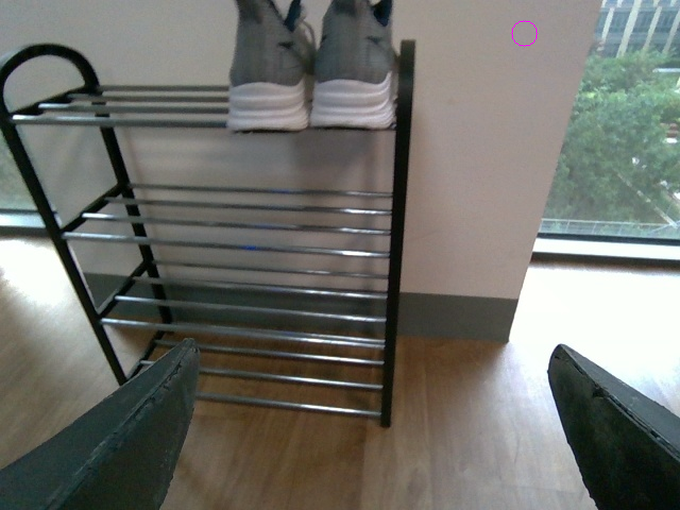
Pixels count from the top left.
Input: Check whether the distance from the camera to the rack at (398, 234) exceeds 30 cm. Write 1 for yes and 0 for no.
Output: 1
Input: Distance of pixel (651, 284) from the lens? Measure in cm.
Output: roughly 100.5 cm
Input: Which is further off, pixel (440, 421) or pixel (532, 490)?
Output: pixel (440, 421)
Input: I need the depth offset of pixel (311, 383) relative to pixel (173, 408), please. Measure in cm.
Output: roughly 63.8 cm
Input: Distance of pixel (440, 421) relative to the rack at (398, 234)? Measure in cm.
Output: roughly 35.9 cm
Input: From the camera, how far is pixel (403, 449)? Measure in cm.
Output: roughly 63.4 cm
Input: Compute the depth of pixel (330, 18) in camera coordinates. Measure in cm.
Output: roughly 39.2 cm
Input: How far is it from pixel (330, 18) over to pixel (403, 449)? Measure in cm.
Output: roughly 57.5 cm
